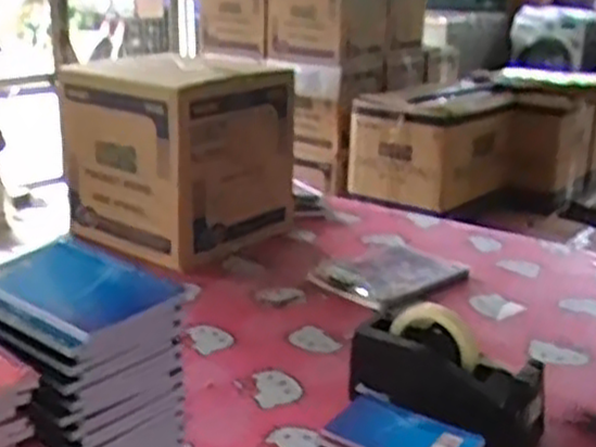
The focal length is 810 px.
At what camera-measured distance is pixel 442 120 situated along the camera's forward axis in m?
2.349

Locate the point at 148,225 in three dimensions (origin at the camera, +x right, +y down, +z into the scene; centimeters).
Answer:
(-24.0, 0.3, 129.6)

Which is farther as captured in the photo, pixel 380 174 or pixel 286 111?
pixel 380 174

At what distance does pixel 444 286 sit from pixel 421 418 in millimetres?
454

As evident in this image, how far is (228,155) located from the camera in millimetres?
1314

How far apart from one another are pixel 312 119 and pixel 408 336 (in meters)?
1.805

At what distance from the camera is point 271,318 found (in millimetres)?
1141

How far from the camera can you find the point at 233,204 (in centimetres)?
133.9

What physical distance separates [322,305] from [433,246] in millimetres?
300

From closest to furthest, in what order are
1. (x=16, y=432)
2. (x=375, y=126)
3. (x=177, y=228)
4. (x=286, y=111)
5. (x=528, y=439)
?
(x=16, y=432), (x=528, y=439), (x=177, y=228), (x=286, y=111), (x=375, y=126)

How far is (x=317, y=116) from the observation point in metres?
2.623

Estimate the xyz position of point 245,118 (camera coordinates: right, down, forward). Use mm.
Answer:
(-85, -170, 1320)

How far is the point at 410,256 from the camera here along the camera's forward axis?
1340mm

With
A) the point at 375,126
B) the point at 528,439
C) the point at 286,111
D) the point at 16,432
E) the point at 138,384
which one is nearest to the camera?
the point at 16,432

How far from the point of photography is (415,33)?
2.886m

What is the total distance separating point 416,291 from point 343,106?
148.8 cm

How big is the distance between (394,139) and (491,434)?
163.0 cm

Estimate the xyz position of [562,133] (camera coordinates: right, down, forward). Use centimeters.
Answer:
(90.0, -30.5, 278.5)

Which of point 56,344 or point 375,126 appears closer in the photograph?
point 56,344

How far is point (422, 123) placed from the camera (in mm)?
2354

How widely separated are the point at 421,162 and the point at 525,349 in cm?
134.5

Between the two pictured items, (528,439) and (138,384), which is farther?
(528,439)

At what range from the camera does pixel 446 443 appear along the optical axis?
2.461ft
